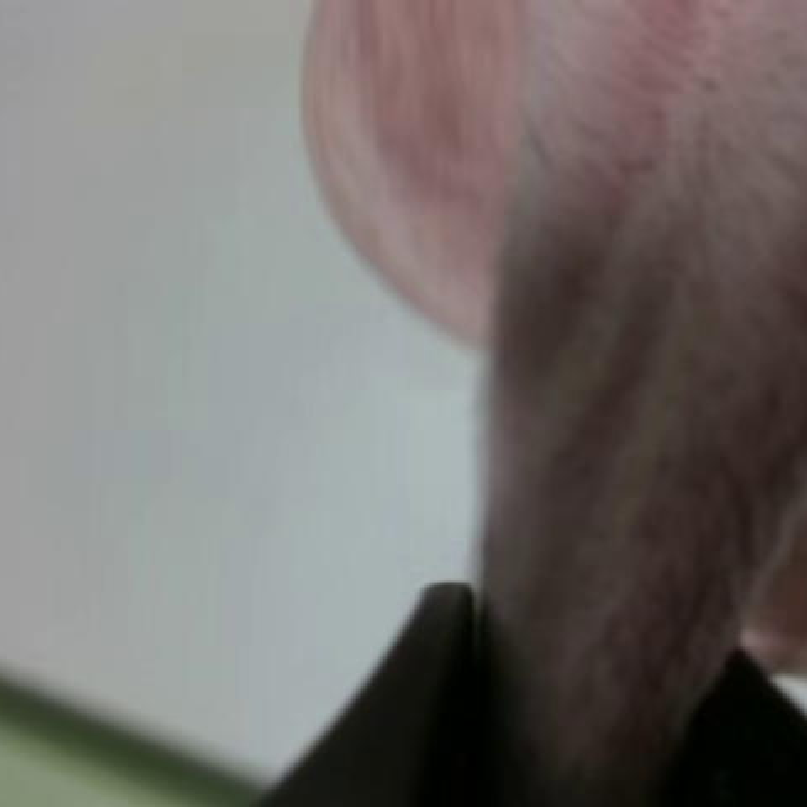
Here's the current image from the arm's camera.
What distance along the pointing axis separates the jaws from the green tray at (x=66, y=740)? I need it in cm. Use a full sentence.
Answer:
The approach-axis offset between the TCP and the green tray at (x=66, y=740) is 12.2 cm.
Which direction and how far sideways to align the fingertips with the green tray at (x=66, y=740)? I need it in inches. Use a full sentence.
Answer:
The side-to-side move that centers the gripper on the green tray at (x=66, y=740) is 4.9 in to the left.
